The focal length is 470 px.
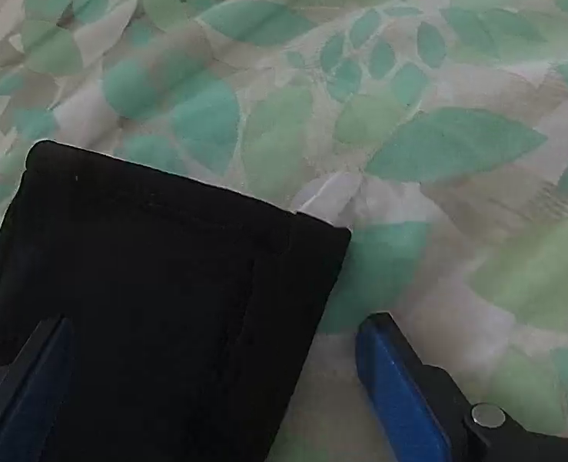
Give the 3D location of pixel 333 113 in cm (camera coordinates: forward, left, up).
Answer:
(14.3, -1.6, 3.6)

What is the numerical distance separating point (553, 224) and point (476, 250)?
0.076 feet

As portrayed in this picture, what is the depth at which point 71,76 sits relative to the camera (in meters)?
0.19

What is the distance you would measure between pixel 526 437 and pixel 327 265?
2.66 inches

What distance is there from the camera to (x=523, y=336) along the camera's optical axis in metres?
0.10

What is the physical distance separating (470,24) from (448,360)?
107 millimetres

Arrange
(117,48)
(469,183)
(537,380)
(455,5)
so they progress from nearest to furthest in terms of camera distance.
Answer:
(537,380), (469,183), (455,5), (117,48)

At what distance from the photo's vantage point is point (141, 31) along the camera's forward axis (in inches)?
7.26

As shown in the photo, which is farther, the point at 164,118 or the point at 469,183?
the point at 164,118

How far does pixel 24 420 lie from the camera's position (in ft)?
0.25

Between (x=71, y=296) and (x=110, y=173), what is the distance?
0.04 meters

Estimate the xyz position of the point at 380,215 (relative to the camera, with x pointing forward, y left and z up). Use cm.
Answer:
(12.6, -2.6, 0.4)

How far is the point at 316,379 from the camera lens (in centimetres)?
11.5

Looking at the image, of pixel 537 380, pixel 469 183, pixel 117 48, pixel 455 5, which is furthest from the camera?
pixel 117 48

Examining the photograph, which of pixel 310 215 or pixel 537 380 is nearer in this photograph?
pixel 537 380

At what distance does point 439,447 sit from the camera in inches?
2.88

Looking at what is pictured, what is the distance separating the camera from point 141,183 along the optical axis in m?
0.14

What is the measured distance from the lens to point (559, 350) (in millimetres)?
99

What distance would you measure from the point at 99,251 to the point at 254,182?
5.3 cm

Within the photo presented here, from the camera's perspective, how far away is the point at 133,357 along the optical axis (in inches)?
4.96

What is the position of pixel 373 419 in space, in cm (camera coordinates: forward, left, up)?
(10.8, -2.3, -4.6)

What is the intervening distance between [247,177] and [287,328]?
1.91 inches

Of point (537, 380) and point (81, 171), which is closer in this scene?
point (537, 380)
